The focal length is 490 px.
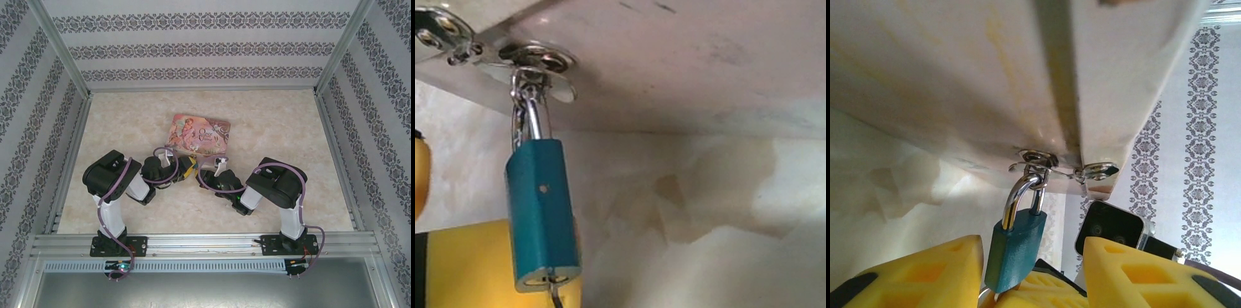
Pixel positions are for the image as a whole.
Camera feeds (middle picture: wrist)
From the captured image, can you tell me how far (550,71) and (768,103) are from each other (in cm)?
4.2

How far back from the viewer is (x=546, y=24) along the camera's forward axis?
79 millimetres

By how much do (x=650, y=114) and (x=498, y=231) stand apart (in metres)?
0.049

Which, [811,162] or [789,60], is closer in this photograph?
[789,60]

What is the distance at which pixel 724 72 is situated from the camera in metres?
0.085

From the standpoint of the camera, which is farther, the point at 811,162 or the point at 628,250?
the point at 628,250

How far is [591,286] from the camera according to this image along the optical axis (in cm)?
15.4

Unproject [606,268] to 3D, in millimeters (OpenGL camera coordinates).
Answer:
(-4, -36, -152)

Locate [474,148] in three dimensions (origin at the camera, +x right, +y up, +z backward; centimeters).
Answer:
(-8.7, 0.3, -28.5)

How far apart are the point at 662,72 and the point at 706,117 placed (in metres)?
0.029

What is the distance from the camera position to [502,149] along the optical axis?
0.250 metres

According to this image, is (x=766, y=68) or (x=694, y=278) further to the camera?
(x=694, y=278)

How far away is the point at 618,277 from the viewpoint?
14.5cm

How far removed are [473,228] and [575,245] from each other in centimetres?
5.4

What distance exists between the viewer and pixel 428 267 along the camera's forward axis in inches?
5.29

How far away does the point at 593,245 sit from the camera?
0.530 ft

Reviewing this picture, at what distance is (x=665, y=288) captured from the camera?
130mm
